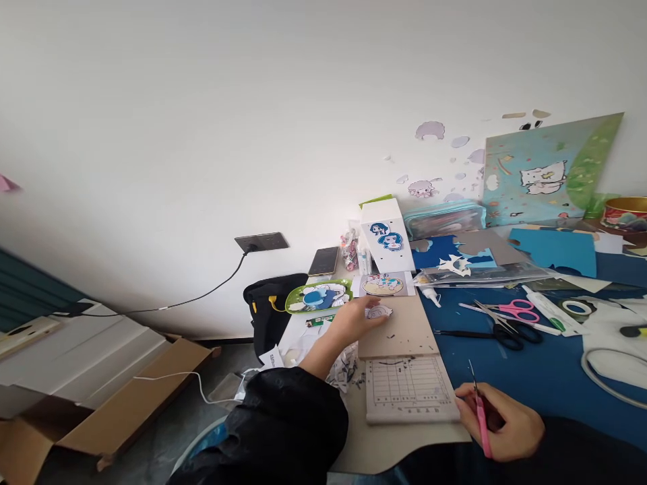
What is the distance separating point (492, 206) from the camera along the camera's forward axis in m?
0.554

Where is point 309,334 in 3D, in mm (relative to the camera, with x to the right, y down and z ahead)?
(-27, 256, 463)

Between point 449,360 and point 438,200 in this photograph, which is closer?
point 449,360

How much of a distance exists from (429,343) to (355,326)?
145mm

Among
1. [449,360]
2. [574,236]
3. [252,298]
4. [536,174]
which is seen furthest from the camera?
[252,298]

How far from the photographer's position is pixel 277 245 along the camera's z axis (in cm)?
84.4

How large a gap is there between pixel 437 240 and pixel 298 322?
0.427 metres

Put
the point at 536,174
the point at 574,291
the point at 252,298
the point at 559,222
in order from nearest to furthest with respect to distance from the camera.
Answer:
1. the point at 574,291
2. the point at 536,174
3. the point at 559,222
4. the point at 252,298

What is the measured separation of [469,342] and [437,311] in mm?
86

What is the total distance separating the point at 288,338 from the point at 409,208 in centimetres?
54.8

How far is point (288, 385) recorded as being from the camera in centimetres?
26.1

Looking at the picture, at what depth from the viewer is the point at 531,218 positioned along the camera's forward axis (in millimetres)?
545

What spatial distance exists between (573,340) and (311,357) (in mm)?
415

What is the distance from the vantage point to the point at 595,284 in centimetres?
33.6

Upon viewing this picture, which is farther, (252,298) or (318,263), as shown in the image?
(252,298)

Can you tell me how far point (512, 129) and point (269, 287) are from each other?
956 millimetres

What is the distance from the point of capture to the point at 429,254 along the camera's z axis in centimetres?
47.8

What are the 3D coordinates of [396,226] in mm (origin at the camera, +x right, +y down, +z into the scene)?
(160, -47, 450)

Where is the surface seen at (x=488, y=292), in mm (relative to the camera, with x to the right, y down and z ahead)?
(357, 144, 415)

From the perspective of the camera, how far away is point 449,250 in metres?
0.463

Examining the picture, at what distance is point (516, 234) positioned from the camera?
47.5cm

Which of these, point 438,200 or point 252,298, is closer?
point 438,200

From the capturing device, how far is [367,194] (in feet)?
1.994
